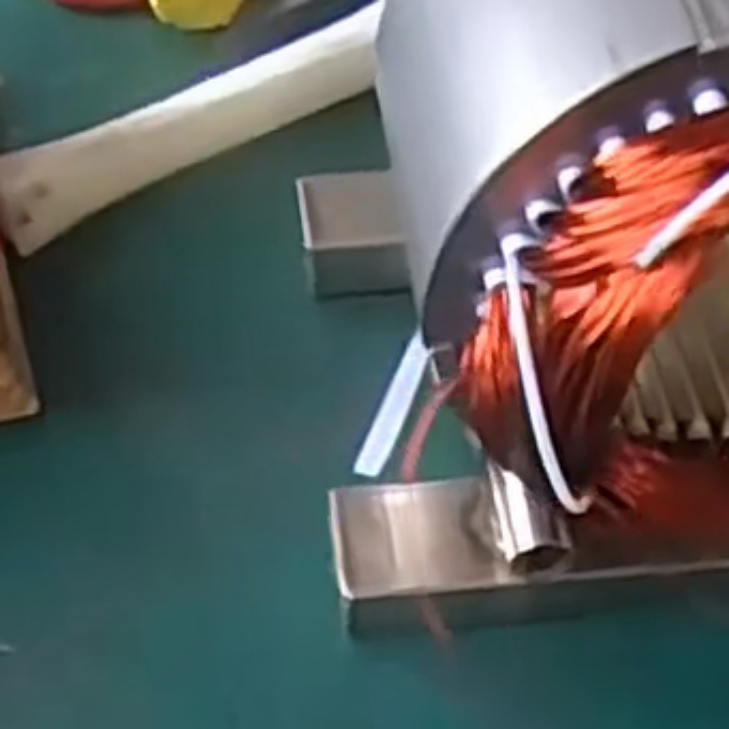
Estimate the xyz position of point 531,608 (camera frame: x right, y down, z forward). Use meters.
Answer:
(0.048, 0.070, 0.395)

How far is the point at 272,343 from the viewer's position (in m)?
0.490

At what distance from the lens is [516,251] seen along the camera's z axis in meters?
0.318

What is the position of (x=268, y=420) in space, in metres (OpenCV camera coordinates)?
(-0.032, 0.019, 0.465)

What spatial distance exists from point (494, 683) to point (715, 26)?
192mm

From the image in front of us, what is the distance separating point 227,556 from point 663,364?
14.4 centimetres

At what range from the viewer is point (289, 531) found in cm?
43.2

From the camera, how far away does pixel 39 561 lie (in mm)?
427

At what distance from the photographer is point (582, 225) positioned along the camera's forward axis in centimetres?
30.4

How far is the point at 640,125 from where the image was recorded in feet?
0.994

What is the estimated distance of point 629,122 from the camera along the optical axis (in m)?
0.304

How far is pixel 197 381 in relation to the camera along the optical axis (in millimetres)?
479

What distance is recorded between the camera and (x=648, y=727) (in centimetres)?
38.2

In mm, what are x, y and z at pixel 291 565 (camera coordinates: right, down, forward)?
(-22, 62, 424)
